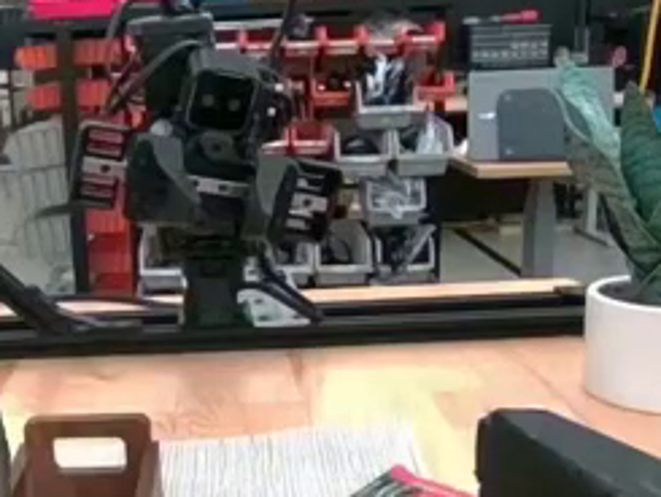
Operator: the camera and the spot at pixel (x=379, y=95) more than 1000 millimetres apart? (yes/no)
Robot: yes
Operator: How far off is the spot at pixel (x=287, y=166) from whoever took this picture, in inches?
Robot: 23.2 inches
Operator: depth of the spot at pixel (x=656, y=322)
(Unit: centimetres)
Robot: 62.7 centimetres
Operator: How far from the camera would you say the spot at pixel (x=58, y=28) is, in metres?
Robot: 2.078 metres
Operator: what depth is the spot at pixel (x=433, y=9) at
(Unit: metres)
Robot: 2.728 metres
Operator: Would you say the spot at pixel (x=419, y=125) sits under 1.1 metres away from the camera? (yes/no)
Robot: no
